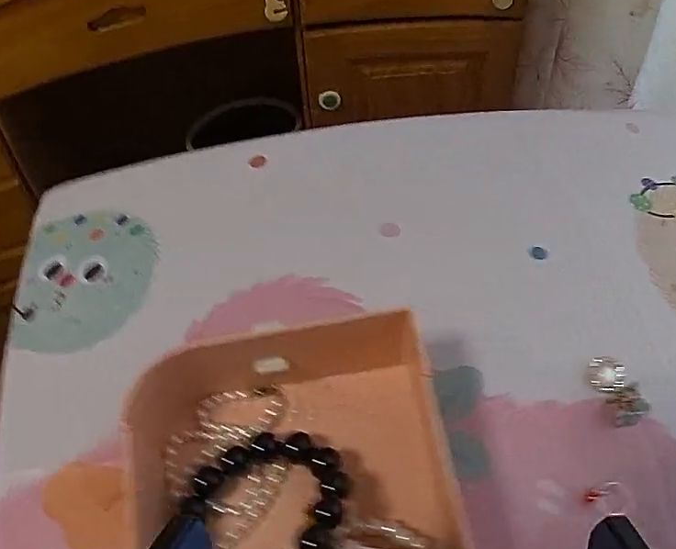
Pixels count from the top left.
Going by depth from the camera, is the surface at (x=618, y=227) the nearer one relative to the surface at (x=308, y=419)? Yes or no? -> No.
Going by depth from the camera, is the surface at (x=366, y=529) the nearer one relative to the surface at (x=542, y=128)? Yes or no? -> Yes.
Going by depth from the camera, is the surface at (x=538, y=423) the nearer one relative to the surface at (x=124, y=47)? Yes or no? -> Yes.
